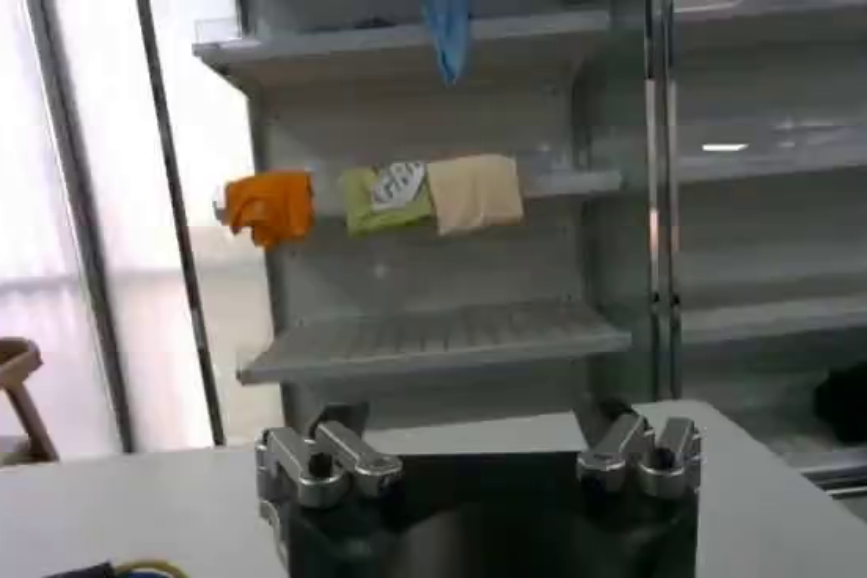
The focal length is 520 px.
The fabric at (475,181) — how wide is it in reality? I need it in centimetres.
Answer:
18.7
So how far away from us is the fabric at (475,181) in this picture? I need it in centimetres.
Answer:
112.8
